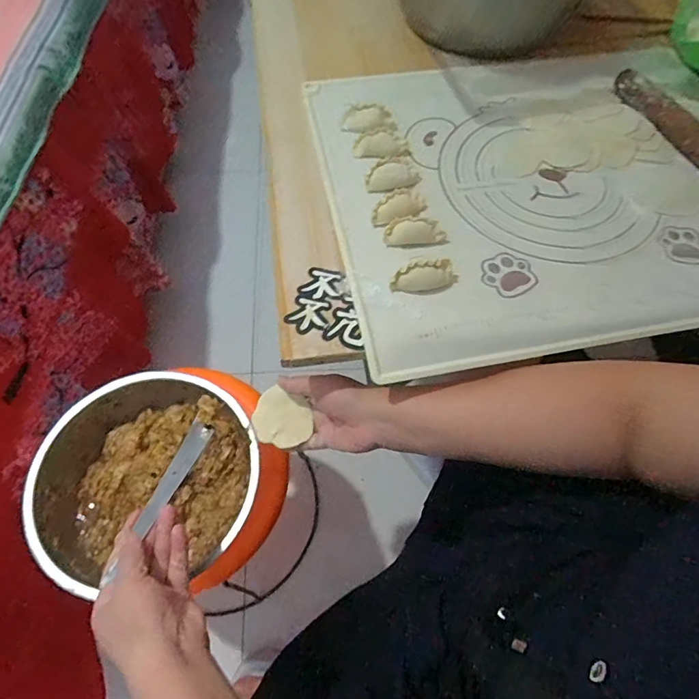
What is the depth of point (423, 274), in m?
0.39
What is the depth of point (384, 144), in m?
0.47
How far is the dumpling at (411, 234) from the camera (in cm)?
42.8
